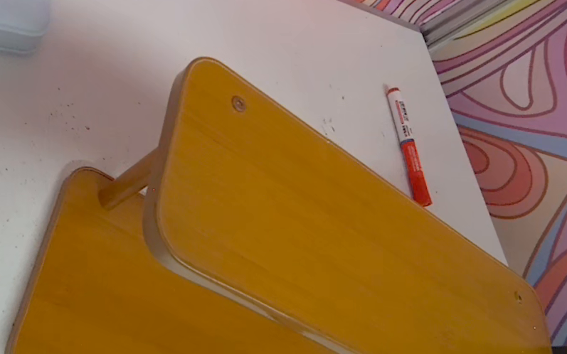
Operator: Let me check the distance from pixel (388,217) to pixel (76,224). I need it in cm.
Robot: 17.9 centimeters
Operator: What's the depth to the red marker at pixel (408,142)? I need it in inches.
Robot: 25.5 inches
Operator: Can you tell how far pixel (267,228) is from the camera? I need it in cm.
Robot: 20.5 centimeters
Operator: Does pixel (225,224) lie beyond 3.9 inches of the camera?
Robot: yes
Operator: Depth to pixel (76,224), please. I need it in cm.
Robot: 28.0 centimeters
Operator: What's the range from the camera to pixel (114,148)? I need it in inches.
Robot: 13.1 inches
